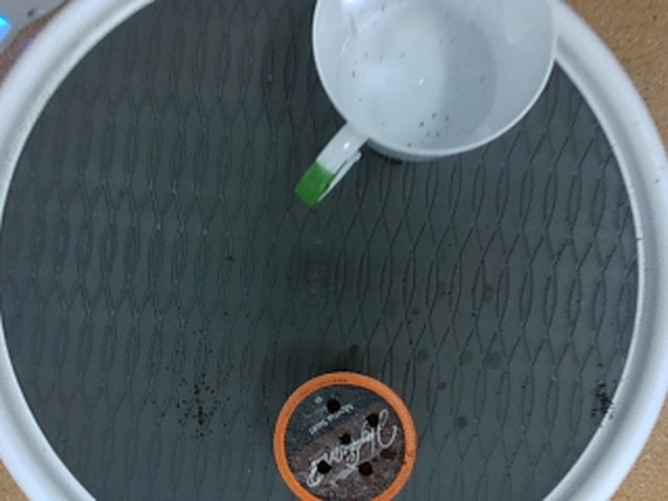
Prompt: what depth is pixel [191, 351] at
I need it in m. Just the number.
Response: 0.275

Prompt: Find the depth of pixel [558, 117]. I need it in m. Just the number.
Response: 0.271

Prompt: How far would I have to move to get from pixel [598, 120] to pixel [558, 117] in a straight line? I need it in m. Just the number.
Response: 0.016

Prompt: Please estimate how far pixel [585, 326] lies from pixel [128, 107]. I need it in m. Just the number.
Response: 0.216

Prompt: How far away does pixel [585, 326] sit from the point where this was shot? I need it in m. Just the number.
Response: 0.272

